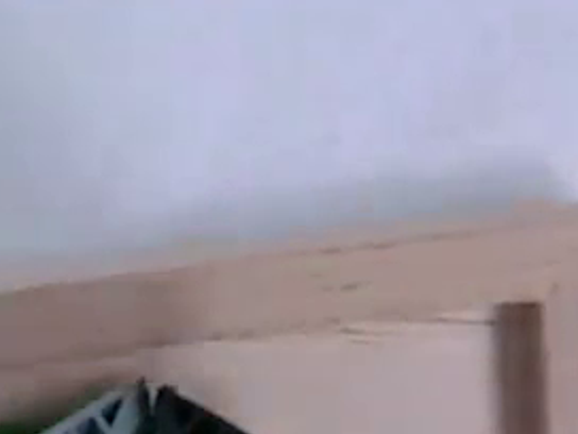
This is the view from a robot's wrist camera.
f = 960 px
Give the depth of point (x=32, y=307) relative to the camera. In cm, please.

~11.2 cm.

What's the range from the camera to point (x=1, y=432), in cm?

~12.0 cm.

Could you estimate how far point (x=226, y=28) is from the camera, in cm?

~11.3 cm.

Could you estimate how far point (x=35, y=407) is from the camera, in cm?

~12.1 cm.

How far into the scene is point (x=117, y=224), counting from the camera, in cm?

~11.7 cm.

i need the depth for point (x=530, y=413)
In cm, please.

~12.3 cm.

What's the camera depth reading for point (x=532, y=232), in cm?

~11.4 cm.

